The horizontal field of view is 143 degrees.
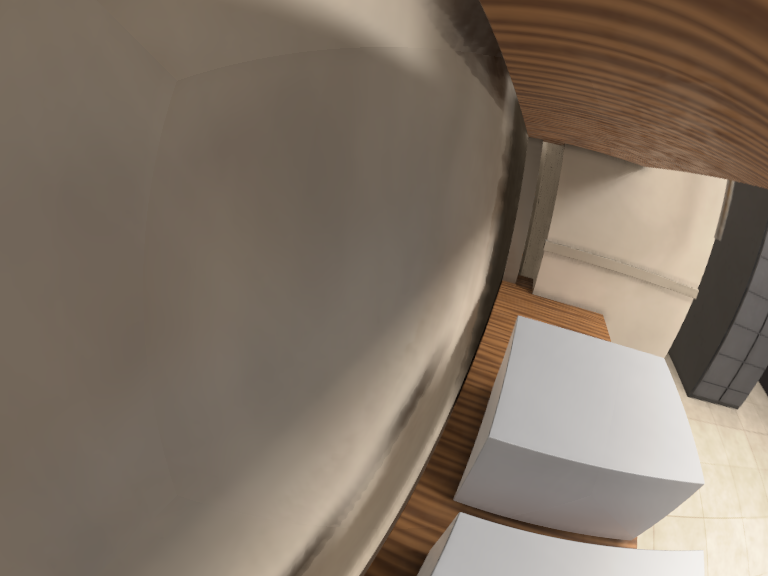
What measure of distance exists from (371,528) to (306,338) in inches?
31.38

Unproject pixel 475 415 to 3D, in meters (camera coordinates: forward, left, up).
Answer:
(0.619, -0.203, -0.282)

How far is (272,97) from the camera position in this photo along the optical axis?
0.120 meters

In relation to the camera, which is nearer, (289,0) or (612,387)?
(289,0)

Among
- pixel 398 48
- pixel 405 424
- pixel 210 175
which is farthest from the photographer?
pixel 405 424

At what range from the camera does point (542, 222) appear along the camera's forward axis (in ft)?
4.946

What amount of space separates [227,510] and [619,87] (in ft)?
1.534

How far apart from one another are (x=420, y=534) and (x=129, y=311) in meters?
0.510

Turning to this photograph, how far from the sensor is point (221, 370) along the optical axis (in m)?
0.139

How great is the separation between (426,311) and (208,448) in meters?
0.393

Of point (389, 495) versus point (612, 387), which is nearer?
point (612, 387)

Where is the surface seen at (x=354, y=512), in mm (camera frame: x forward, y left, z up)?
(456, 54, -411)

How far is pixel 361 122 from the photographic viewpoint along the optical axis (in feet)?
0.629

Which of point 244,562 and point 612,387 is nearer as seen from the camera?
point 244,562

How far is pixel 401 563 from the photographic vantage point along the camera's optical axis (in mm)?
333

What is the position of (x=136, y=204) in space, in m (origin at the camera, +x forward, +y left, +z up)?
(0.081, 0.088, 0.030)

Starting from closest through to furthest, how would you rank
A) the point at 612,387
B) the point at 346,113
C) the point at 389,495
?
the point at 346,113 → the point at 612,387 → the point at 389,495

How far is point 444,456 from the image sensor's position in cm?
52.4

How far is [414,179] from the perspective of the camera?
0.993 ft

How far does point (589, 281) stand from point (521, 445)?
0.983 metres

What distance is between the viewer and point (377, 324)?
31.5cm

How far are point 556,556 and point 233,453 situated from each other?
0.329m

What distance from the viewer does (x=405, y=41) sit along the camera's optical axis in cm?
20.5
